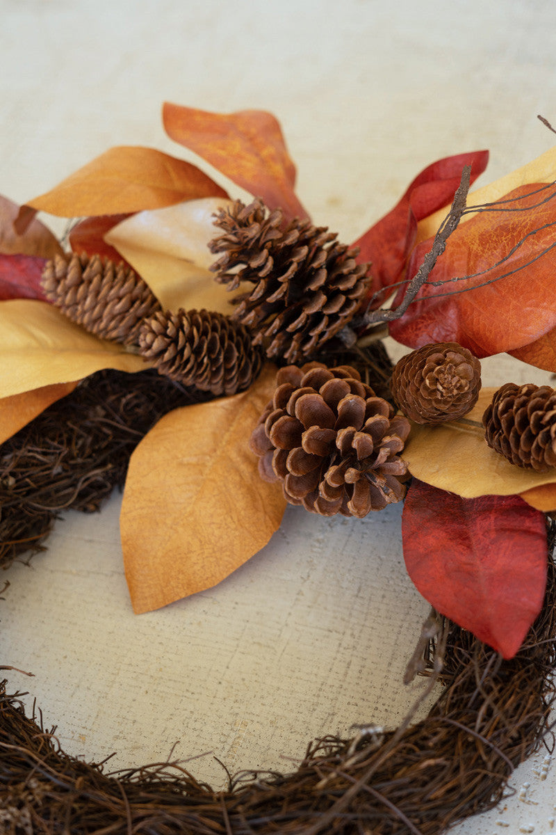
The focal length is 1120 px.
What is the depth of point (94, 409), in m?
0.47
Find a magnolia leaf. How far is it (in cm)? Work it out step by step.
Position in the image: (197, 499)
Opposite edges: (145, 611), (267, 366)
Apparent span = √((267 - 145)² + (611 - 366)²) = 274 px
Physical span ≈ 10.4 cm
Distance = focal length × physical span / apparent span = 1120 × 10.4 / 274 = 42.5 cm
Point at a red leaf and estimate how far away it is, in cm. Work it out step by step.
Position in the image: (477, 560)
Opposite edges: (413, 480), (529, 627)
Apparent span = √((529 - 413)² + (627 - 480)²) = 187 px
Physical span ≈ 6.3 cm
Distance = focal length × physical span / apparent span = 1120 × 6.3 / 187 = 37.7 cm
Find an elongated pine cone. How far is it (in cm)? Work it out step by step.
Position in the image: (287, 279)
Opposite edges: (224, 209), (337, 332)
Apparent span = √((337 - 224)² + (332 - 209)²) = 167 px
Physical span ≈ 6.1 cm
Distance = focal length × physical span / apparent span = 1120 × 6.1 / 167 = 40.9 cm
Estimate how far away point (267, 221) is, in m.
0.40
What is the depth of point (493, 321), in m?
0.40
